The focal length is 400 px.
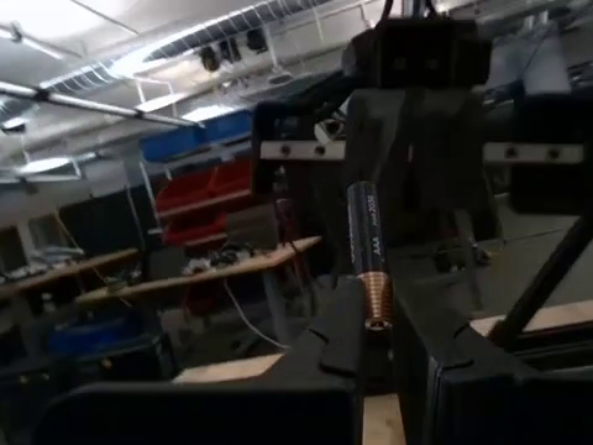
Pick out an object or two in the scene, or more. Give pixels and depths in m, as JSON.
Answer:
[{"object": "battery", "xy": [371, 267], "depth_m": 0.103}]

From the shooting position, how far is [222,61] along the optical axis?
13.727 ft

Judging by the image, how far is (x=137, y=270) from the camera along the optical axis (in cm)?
315.0

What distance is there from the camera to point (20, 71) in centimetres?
385.5

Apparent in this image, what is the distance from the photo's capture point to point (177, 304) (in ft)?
11.83

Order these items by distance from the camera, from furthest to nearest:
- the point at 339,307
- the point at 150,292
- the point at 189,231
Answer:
1. the point at 189,231
2. the point at 150,292
3. the point at 339,307

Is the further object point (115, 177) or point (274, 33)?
point (115, 177)

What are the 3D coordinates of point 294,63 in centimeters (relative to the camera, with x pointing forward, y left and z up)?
(411.0, 1.2, 162.3)

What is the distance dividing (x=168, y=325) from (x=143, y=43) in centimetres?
246.6

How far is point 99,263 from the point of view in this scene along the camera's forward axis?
3.31 m

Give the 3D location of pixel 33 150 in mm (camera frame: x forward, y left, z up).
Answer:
(4533, 2823, 779)

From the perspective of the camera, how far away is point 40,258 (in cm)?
353.6

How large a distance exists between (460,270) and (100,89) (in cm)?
373.2

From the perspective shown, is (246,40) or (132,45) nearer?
(132,45)

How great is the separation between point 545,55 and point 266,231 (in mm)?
3614

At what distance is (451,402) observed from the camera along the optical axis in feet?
0.18

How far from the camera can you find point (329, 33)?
3957mm

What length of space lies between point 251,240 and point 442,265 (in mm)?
1518
